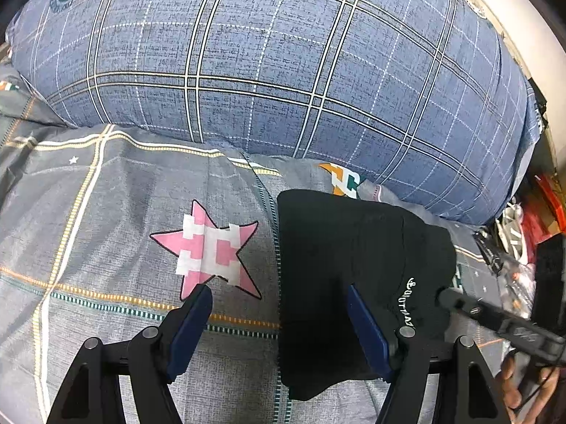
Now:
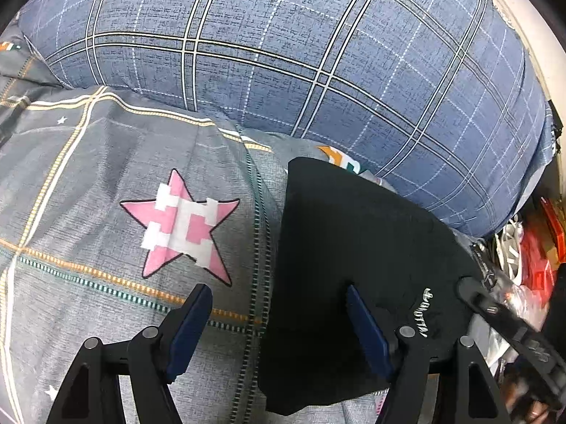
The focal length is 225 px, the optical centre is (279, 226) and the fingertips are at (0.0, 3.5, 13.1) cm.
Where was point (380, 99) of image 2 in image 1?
[370, 112]
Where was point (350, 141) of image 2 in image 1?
[348, 155]
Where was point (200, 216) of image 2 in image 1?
[225, 241]
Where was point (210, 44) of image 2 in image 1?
[210, 79]
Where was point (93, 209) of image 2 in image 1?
[124, 243]
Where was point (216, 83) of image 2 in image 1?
[219, 115]
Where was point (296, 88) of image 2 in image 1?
[294, 113]
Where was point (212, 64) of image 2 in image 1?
[214, 98]
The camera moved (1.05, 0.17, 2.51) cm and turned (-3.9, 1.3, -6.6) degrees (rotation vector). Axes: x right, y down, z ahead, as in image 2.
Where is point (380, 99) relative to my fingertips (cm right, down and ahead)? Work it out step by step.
In image 1: (370, 112)
Lens distortion: too large to triangulate
Depth by eye: about 22.5 cm
Right of the camera: about 12.6 cm
Down from the camera: about -15.8 cm
Offset = (right, down, depth) - fingertips = (12.6, -15.8, 22.5) - (0.0, 3.5, 13.1) = (12.6, -19.3, 9.4) cm
Between the fingers? no
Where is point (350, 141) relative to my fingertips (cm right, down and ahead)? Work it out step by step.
In image 1: (348, 155)
Lens distortion: small
With the camera's turn undone = (348, 155) rotated by (3.9, -1.3, 6.6) degrees = (353, 147)
Parallax in y = 147 - 141 = 6 px, too small to triangulate
Depth by eye: about 28.1 cm
Right of the camera: about 9.8 cm
Down from the camera: about -11.6 cm
Offset = (right, down, depth) - fingertips = (9.8, -11.6, 28.1) - (0.0, 3.5, 13.1) = (9.8, -15.1, 15.0) cm
Between the fingers? no
